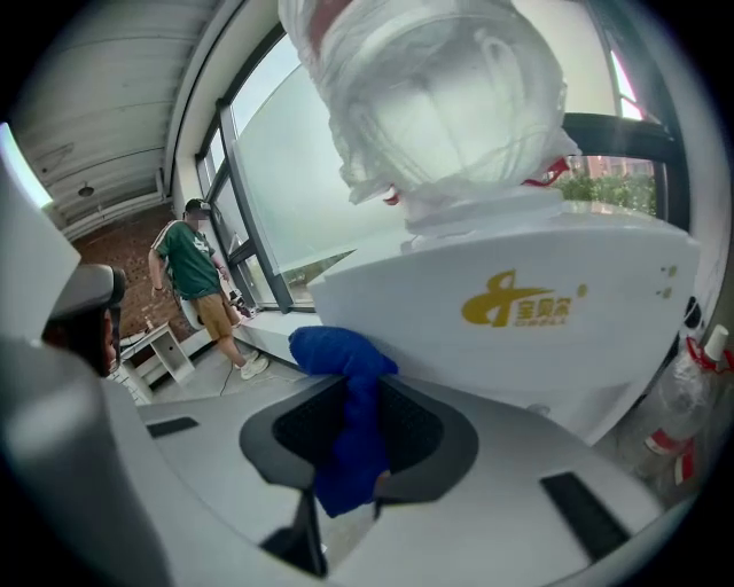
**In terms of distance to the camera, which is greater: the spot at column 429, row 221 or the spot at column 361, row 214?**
I'd go with the spot at column 361, row 214.

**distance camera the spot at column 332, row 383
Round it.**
Its depth is about 0.08 m.

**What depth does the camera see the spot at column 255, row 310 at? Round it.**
Approximately 1.80 m.

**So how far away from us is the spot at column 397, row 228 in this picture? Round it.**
The depth is 0.81 m.

